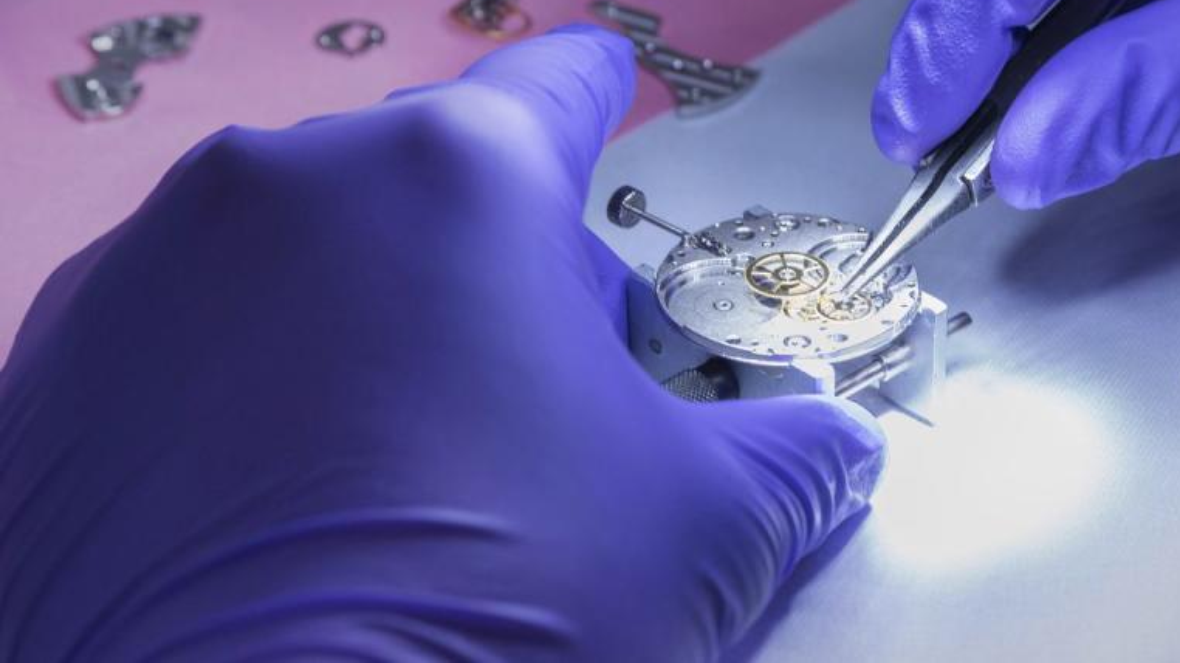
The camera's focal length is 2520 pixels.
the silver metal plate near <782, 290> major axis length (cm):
3.0
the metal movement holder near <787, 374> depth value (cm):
27.8
